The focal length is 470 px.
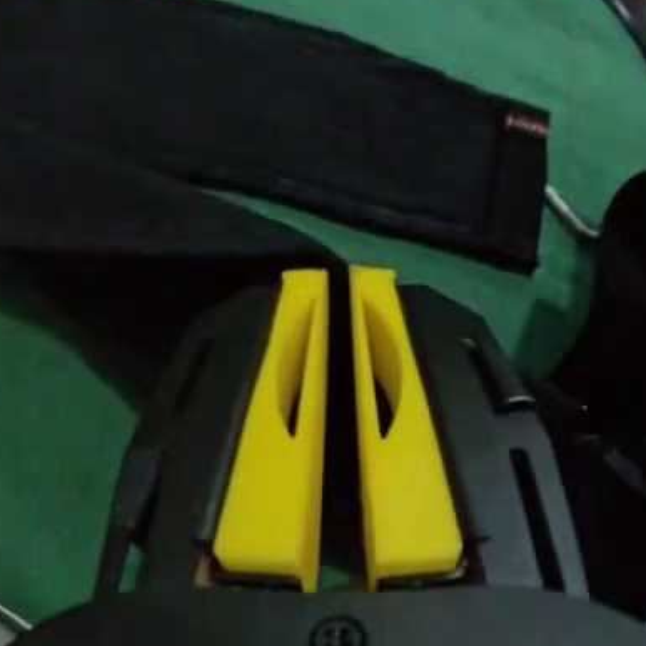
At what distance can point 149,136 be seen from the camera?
29.9 centimetres

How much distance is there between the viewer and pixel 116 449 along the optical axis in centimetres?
24.7

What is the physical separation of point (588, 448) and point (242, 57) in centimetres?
34.4

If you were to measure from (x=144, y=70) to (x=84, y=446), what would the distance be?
0.27m

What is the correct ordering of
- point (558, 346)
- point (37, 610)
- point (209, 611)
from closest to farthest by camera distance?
point (209, 611) < point (37, 610) < point (558, 346)

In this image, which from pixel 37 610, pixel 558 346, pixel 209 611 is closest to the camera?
pixel 209 611

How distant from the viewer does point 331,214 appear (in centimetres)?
30.0

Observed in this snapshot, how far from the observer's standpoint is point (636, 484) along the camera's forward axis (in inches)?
7.23

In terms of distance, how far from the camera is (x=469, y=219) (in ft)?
1.00

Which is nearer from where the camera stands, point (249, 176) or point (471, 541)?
point (471, 541)

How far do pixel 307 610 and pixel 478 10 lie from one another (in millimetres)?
473

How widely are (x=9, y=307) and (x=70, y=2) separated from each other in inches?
10.99

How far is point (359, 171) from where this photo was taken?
0.31 m

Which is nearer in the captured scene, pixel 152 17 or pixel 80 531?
pixel 80 531

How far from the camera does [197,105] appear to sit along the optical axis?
12.10 inches

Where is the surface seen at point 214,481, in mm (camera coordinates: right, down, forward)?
(-17, 25, 71)

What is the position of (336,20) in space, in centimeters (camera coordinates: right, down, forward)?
(0.8, -25.0, 34.3)

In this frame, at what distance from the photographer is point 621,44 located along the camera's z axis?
379mm

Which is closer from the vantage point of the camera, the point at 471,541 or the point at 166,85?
the point at 471,541

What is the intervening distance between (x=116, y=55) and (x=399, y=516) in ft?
1.26

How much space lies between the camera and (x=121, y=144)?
297 millimetres

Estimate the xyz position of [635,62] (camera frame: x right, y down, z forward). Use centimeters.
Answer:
(32.5, -26.7, 37.6)
